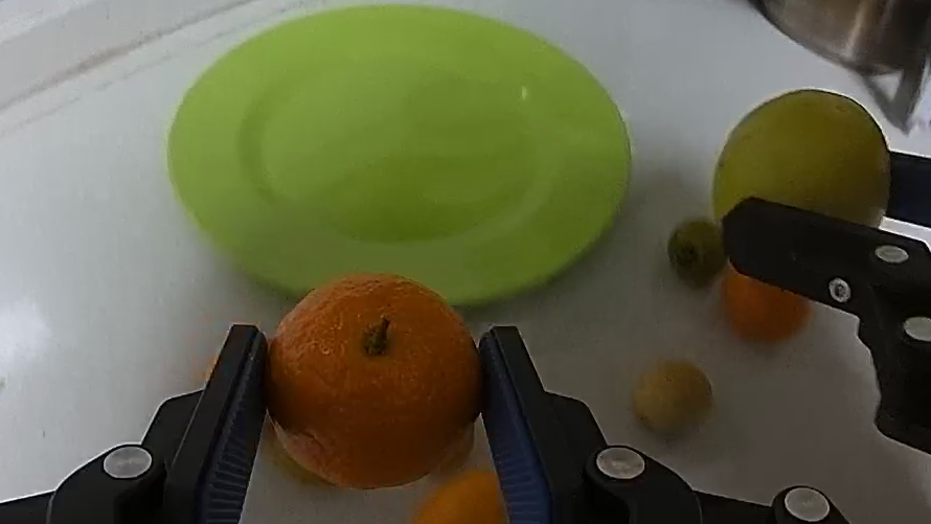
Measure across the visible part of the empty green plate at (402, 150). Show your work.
Real span ≈ 21.7 cm
Edge pixels: (166, 141), (631, 167)
Span in pixels = sqrt((631 - 166)^2 + (167 - 141)^2) = 466 px
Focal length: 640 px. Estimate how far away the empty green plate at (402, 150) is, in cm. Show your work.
Distance = focal length * real span / span in pixels = 640 * 21.7 / 466 = 29.8 cm
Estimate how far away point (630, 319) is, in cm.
24.1
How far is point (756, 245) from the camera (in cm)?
12.7
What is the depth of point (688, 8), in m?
0.435
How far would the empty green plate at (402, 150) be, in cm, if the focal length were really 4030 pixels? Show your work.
Distance = focal length * real span / span in pixels = 4030 * 21.7 / 466 = 187.7 cm
